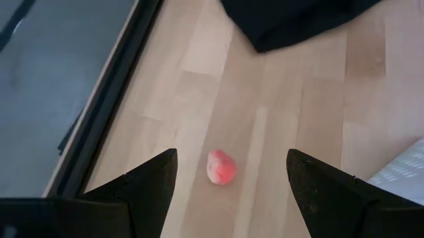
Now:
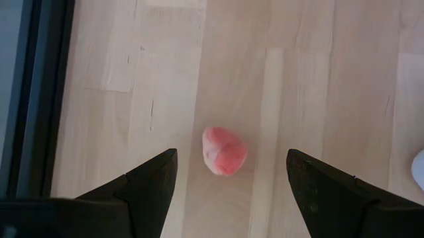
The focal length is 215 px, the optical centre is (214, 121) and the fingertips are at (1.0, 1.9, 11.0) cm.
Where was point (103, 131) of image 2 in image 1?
[137, 144]
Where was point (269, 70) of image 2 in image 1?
[257, 120]
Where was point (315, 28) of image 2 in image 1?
[289, 98]
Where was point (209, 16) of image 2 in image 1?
[223, 82]
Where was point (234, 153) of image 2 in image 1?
[229, 167]
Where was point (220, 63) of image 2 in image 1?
[226, 111]
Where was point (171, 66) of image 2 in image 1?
[192, 108]
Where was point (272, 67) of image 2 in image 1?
[260, 119]
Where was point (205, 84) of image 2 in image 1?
[214, 122]
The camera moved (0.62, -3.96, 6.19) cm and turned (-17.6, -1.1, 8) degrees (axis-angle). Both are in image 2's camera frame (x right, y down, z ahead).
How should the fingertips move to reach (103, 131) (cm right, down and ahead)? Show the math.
Same point in image 1: (137, 144)
Lens distortion: small
Without the rotation = (137, 144) rotated by (17.6, 1.1, -8) degrees = (140, 88)
Parallax in y = 88 − 131 = -43 px
Pixels from centre = 88 − 121 = -33 px
Depth = (focal length × move down − pixels from centre × move ahead) ÷ parallax = (215 × (-3.96) − (-33) × 6.19) ÷ (-43) = (-851.4 − (-204.27)) ÷ (-43) = -647.13 ÷ (-43) = 15.0 cm
Right of the camera = (x − centre x) × depth ÷ focal length = (103 − 214) × 15.0 ÷ 215 = -7.7 cm
Down from the camera = (y − centre y) × depth ÷ focal length = (131 − 121) × 15.0 ÷ 215 = 0.7 cm
Offset = (right, down, depth) − fingertips = (-7.7, 0.7, 15.0) − (1.0, 1.9, 11.0) = (-8.7, -1.2, 4.0) cm
Between the fingers? no
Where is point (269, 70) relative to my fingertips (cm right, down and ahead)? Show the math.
Same point in image 1: (257, 120)
Lens distortion: small
Without the rotation = (257, 120) rotated by (17.6, 1.1, -8) degrees = (258, 45)
Parallax in y = 45 − 70 = -25 px
Pixels from centre = 45 − 121 = -76 px
Depth = (focal length × move down − pixels from centre × move ahead) ÷ parallax = (215 × (-3.96) − (-76) × 6.19) ÷ (-25) = (-851.4 − (-470.44)) ÷ (-25) = -380.96 ÷ (-25) = 15.2 cm
Right of the camera = (x − centre x) × depth ÷ focal length = (269 − 214) × 15.2 ÷ 215 = 3.9 cm
Down from the camera = (y − centre y) × depth ÷ focal length = (70 − 121) × 15.2 ÷ 215 = -3.6 cm
Offset = (right, down, depth) − fingertips = (3.9, -3.6, 15.2) − (1.0, 1.9, 11.0) = (2.9, -5.5, 4.2) cm
Between the fingers? no
